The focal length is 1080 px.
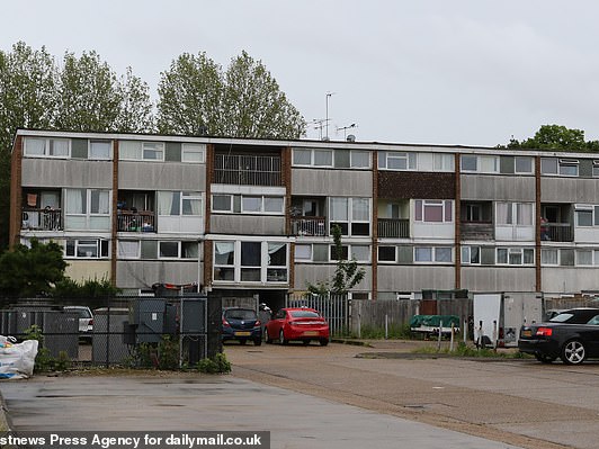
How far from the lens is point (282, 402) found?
53.4ft

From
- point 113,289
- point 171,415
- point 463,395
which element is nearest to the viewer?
point 171,415

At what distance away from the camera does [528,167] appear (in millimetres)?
57270

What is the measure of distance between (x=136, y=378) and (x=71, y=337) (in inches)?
132

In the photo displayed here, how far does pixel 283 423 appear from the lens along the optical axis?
13.3 meters

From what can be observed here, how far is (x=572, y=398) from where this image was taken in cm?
1763

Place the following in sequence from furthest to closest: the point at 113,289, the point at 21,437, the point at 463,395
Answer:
the point at 113,289
the point at 463,395
the point at 21,437

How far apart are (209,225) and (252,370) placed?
2948 centimetres

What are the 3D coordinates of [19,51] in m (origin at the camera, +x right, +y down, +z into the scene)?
(-17.26, -10.70, 67.04)

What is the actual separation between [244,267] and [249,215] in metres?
2.69

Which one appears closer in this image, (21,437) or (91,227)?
(21,437)

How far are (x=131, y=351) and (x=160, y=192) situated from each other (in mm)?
30675

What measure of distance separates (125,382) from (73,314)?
15.0 feet

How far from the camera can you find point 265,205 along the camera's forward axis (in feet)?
179

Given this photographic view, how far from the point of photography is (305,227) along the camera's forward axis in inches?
2178

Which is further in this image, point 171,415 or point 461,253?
point 461,253

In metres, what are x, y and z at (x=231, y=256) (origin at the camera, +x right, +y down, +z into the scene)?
(-3.36, 1.56, 53.42)

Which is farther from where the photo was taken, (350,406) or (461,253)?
(461,253)

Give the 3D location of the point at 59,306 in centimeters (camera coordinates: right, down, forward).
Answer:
(-574, 196, 2595)

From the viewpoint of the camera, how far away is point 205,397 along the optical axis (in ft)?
55.6

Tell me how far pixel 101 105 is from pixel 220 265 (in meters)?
18.7

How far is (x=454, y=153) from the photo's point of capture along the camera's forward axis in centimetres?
5638

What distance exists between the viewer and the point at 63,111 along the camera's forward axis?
66298 millimetres
